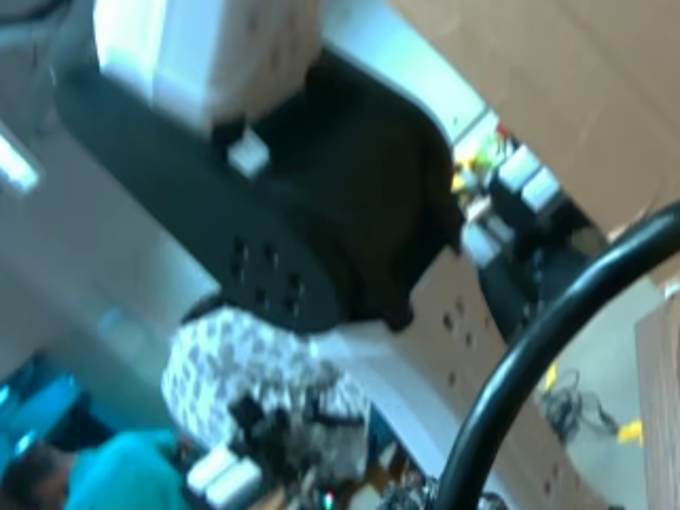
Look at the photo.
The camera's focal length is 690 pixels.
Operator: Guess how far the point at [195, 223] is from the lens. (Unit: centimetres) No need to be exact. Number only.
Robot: 26
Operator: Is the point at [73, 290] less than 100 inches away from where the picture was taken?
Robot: no
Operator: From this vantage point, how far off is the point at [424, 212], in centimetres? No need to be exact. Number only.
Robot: 26
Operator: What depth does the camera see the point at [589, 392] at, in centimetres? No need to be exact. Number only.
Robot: 269
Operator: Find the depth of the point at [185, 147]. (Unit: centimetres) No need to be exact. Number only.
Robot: 24
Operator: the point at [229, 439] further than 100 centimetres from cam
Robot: yes
